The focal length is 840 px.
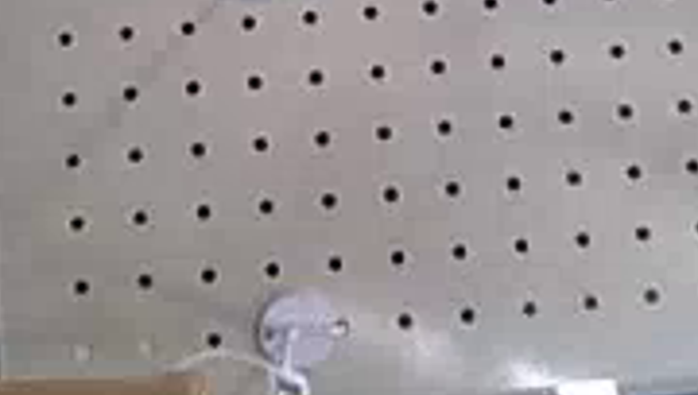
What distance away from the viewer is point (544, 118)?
16.08 inches

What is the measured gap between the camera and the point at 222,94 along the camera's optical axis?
0.387m

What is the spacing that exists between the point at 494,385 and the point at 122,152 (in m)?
0.200

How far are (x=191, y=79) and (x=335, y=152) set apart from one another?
0.075m

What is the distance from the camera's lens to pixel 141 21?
0.383 m

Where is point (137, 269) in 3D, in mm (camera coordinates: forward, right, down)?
(377, -97, 33)

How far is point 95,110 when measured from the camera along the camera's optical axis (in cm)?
37.8

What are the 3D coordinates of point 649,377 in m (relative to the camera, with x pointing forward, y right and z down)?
(0.415, 0.136, 0.082)

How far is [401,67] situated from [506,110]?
2.08 inches

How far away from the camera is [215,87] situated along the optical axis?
386 mm

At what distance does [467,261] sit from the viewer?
1.309ft

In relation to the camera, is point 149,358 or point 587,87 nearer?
point 149,358

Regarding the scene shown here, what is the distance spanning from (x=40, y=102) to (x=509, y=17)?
22.6cm

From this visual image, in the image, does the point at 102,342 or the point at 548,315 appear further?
the point at 548,315

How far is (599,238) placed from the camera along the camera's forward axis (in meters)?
0.409

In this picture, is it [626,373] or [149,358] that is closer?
[149,358]

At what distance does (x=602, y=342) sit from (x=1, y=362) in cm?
27.2

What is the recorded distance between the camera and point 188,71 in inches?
15.15

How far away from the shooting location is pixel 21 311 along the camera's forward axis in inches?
14.48

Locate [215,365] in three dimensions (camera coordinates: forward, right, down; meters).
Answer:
(0.379, -0.061, 0.076)

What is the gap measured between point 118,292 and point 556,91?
0.225 metres
